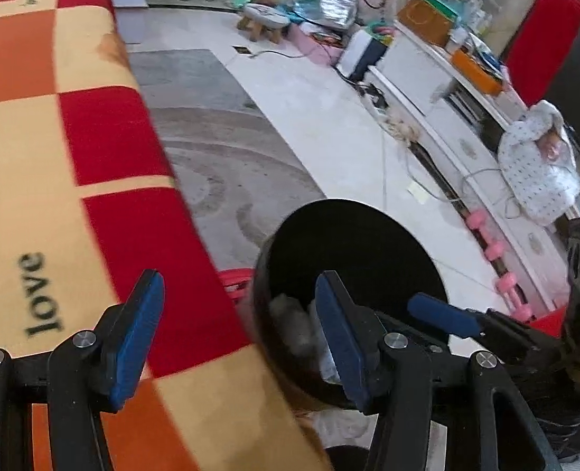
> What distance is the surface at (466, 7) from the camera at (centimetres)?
122 centimetres
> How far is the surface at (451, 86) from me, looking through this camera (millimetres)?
1316 millimetres
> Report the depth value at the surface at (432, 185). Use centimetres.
142 centimetres
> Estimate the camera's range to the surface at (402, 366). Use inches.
3 inches
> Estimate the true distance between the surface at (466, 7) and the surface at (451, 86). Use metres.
0.51 metres
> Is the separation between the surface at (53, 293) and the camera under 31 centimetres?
Yep
